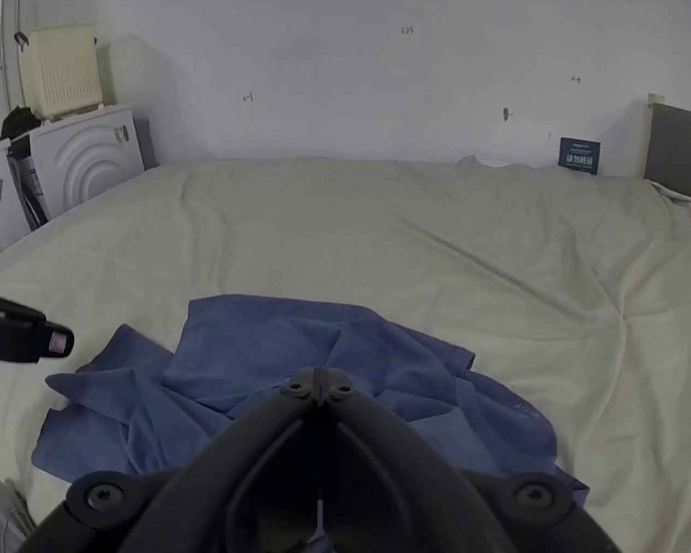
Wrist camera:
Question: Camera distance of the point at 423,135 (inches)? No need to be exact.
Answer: The camera is 39 inches from the point at 423,135.

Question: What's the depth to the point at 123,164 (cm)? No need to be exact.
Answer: Close to 110 centimetres.

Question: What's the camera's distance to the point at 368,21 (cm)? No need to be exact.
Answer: Maybe 80 centimetres.

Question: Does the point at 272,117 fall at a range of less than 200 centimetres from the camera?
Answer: yes

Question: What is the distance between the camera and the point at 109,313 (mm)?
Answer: About 371 millimetres.

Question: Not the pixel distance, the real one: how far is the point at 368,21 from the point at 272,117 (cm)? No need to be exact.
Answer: approx 52 centimetres

